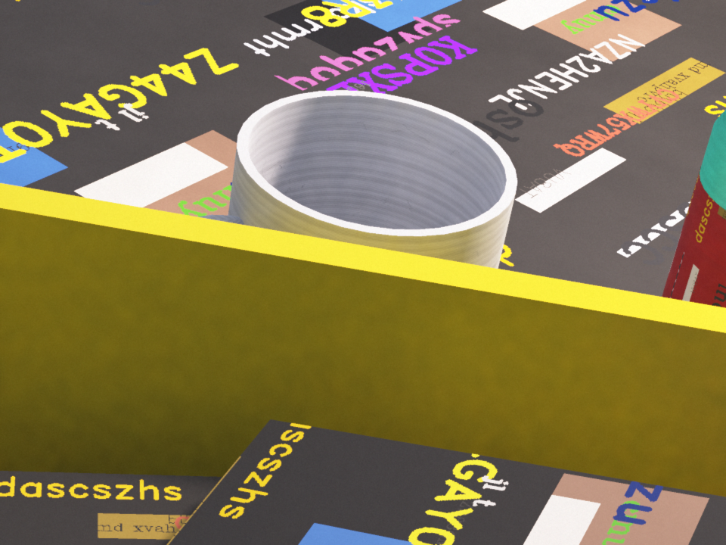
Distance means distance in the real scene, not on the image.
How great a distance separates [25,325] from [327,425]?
0.255ft

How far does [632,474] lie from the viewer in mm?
418

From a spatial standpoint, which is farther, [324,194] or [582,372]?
[324,194]

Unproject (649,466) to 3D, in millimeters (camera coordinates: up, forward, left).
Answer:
(-48, 417, -71)

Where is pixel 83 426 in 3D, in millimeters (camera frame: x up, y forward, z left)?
(-39, 425, 70)

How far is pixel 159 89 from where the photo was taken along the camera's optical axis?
70.4 centimetres

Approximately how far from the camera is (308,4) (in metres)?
0.795

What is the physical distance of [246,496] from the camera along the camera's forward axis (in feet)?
1.177

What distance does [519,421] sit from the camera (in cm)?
41.2

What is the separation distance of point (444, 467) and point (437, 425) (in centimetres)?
5.7

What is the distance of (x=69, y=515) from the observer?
372mm

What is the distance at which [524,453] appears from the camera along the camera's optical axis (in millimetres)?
418

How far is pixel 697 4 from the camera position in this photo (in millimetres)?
866

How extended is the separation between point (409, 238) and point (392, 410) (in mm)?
50

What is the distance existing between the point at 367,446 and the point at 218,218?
111mm

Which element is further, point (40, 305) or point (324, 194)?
point (324, 194)

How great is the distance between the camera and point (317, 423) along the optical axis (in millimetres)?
418

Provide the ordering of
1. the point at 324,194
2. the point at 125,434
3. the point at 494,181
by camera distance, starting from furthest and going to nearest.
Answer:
the point at 324,194, the point at 494,181, the point at 125,434

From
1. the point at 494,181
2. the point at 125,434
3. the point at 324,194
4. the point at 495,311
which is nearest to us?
the point at 495,311

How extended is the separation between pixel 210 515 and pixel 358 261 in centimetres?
7.4

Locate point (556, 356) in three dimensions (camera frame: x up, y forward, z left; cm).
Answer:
(-2.0, 40.1, -4.6)

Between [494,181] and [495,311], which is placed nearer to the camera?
[495,311]

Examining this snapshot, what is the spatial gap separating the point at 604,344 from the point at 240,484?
3.73 inches
